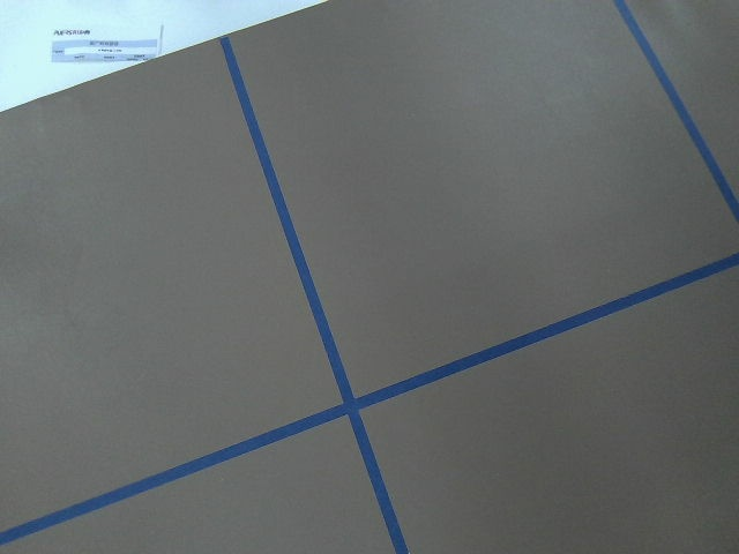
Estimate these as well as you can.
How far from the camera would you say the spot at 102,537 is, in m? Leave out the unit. 0.454
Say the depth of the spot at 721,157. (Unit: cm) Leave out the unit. 51.6
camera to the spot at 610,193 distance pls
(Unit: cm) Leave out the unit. 51.1
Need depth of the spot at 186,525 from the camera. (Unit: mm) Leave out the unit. 454
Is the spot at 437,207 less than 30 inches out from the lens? yes
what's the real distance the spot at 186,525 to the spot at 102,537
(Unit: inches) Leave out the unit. 2.9
